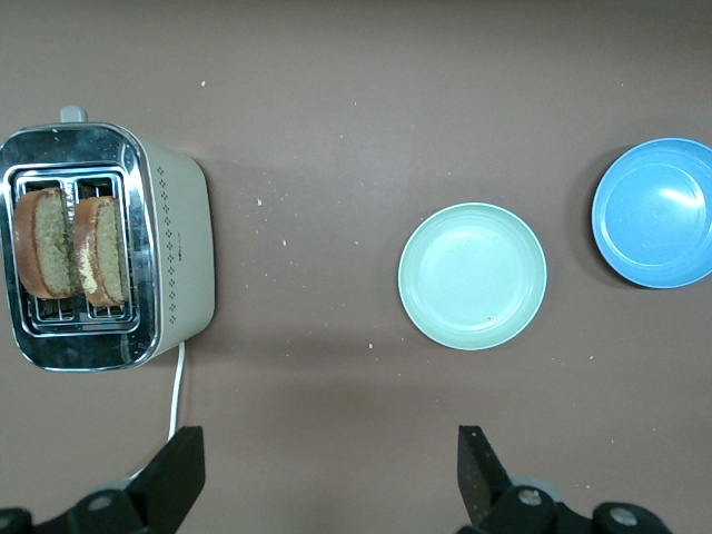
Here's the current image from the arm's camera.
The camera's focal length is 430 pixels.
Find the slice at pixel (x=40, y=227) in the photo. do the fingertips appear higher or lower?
lower

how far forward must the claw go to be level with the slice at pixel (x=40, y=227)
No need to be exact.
23cm

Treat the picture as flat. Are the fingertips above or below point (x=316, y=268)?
below

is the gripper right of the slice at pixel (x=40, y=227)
yes

